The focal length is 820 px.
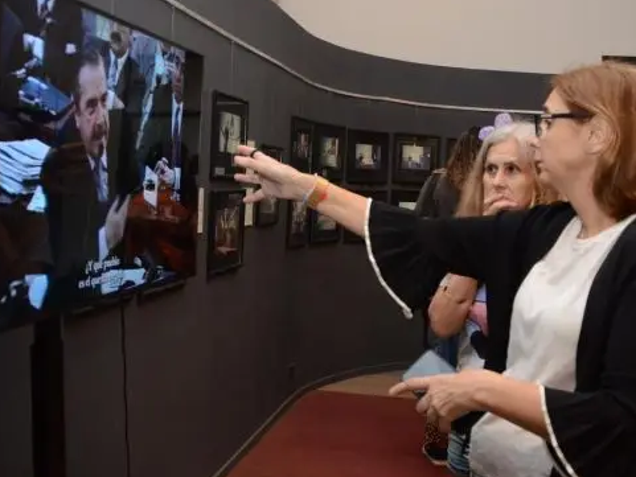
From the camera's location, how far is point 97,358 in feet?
8.98

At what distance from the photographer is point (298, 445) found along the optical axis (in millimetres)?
4683

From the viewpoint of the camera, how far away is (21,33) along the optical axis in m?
1.53

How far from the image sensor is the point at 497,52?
768 centimetres

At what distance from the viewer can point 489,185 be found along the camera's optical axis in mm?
2614

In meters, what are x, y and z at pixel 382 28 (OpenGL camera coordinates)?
(0.62, 2.01, -7.74)

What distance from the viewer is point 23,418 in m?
2.27

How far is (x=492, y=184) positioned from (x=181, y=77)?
102 cm

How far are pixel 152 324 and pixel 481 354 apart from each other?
1377mm

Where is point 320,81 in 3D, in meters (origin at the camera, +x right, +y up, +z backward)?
(0.02, 1.08, -5.60)

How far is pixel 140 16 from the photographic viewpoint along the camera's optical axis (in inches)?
112

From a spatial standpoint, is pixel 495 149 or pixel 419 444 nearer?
pixel 495 149

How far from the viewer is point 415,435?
4.95 meters

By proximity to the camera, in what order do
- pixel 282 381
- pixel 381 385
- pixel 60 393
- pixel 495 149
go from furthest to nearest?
1. pixel 381 385
2. pixel 282 381
3. pixel 495 149
4. pixel 60 393

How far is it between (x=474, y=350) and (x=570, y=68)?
1057 millimetres

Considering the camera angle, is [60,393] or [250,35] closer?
[60,393]

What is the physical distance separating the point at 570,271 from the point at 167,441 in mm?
2291

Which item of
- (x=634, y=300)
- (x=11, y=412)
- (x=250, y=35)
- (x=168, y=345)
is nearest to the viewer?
(x=634, y=300)

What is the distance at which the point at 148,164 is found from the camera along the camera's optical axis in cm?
211

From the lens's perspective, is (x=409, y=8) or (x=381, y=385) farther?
(x=409, y=8)

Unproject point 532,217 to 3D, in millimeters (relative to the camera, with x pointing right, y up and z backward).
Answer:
(443, 44, -1684)

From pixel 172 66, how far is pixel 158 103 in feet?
0.48

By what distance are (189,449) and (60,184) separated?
2.21 meters
